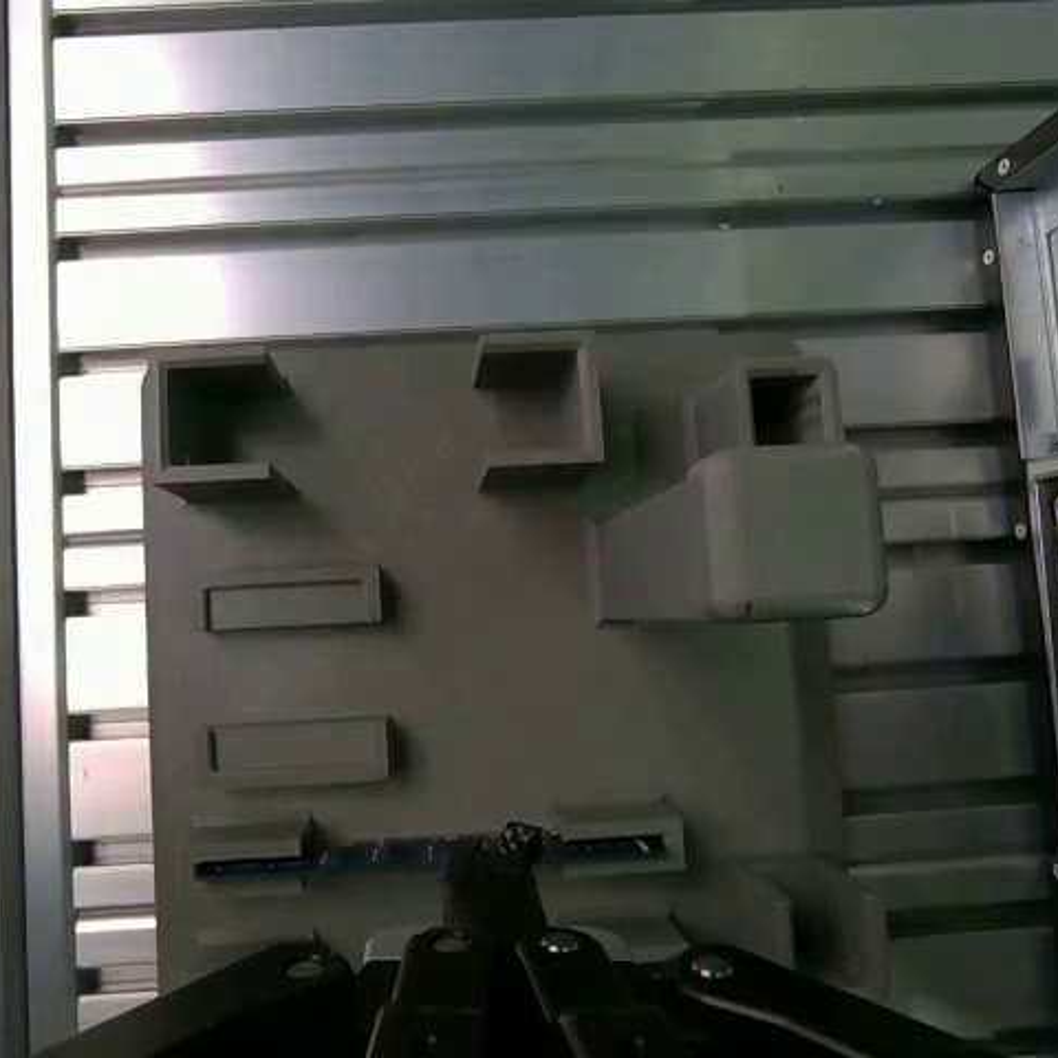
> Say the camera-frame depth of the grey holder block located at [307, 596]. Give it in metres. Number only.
0.267
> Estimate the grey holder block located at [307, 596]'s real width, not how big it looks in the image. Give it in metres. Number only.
0.018
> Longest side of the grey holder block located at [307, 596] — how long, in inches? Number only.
2.1
